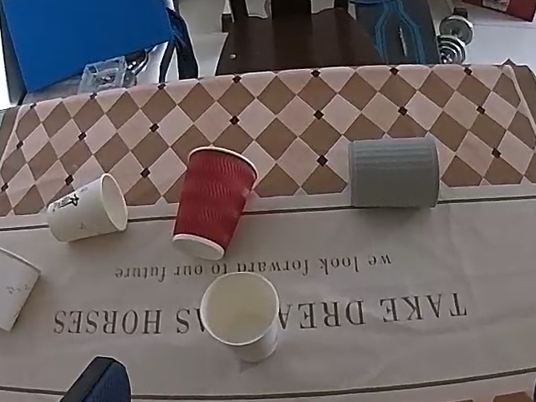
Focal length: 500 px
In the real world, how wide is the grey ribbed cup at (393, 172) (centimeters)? That'd be about 10.3cm.
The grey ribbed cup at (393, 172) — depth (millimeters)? I'd say 559mm.
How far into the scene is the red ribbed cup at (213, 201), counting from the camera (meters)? The depth is 0.547m.
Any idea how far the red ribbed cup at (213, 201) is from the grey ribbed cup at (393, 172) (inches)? Approximately 8.1in.
